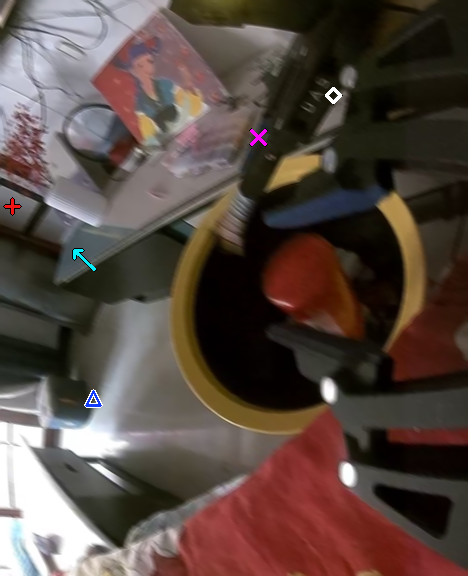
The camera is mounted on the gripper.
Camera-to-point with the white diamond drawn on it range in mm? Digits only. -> 110
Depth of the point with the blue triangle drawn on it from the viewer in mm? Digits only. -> 1378
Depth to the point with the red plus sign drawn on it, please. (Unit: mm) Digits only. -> 1117
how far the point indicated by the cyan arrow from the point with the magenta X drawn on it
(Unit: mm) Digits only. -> 943
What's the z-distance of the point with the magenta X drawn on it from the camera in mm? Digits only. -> 197
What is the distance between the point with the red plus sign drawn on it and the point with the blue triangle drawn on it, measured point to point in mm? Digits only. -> 1134
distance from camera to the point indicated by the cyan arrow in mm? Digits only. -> 927
